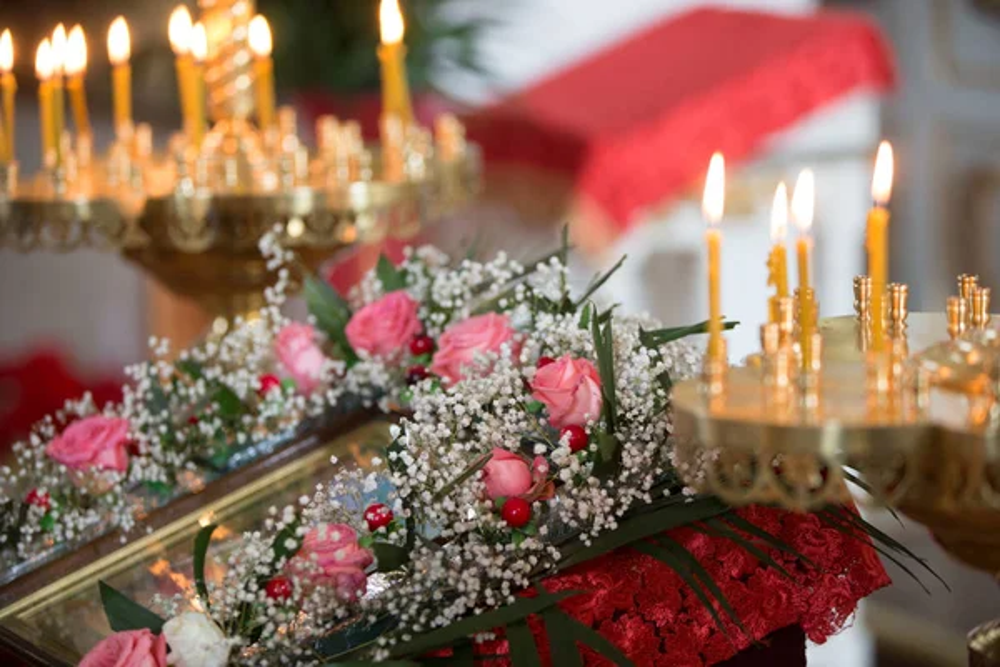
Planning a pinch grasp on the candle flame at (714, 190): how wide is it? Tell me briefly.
The candle flame at (714, 190): about 9 millimetres.
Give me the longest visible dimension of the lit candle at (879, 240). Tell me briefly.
It measures roughly 102 millimetres.
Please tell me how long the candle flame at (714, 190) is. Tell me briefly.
around 37 millimetres
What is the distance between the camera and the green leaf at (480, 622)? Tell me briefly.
1125 millimetres or so.
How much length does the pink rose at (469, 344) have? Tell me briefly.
63 millimetres or so.
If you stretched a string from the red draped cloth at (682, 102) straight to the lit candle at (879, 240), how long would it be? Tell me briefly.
The distance is about 1948 millimetres.
